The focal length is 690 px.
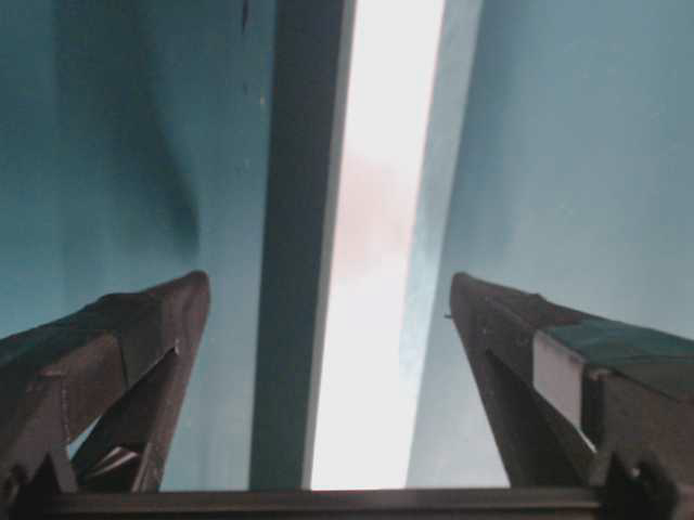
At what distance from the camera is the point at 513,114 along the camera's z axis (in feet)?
0.534

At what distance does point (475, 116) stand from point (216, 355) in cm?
8.7

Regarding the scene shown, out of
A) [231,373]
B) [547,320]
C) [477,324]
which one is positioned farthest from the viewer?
[231,373]

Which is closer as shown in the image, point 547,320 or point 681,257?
point 547,320

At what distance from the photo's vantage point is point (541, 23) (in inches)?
6.19

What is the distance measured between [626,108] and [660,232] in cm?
3.2

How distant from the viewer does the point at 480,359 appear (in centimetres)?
14.8

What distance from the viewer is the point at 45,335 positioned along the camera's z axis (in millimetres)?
107

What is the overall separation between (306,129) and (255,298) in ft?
0.142

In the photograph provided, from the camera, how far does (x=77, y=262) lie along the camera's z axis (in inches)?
6.61

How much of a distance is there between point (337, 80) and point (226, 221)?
1.67 inches

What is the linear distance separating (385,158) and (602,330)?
6.9 cm

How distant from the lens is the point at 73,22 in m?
0.153

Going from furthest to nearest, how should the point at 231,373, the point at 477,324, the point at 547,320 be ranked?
the point at 231,373 > the point at 477,324 > the point at 547,320

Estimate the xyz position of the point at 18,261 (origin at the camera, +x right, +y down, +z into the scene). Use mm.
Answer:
(-77, 1, 167)

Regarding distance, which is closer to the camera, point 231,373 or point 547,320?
point 547,320

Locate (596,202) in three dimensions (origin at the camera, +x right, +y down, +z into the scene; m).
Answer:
(0.064, -0.013, 0.169)

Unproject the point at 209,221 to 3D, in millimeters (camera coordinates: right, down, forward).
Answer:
(-30, -8, 165)

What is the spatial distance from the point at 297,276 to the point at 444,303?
37 millimetres

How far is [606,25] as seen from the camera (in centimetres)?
15.7

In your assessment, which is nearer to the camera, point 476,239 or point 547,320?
point 547,320

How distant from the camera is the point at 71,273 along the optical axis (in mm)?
169

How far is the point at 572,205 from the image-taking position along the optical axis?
0.555 feet
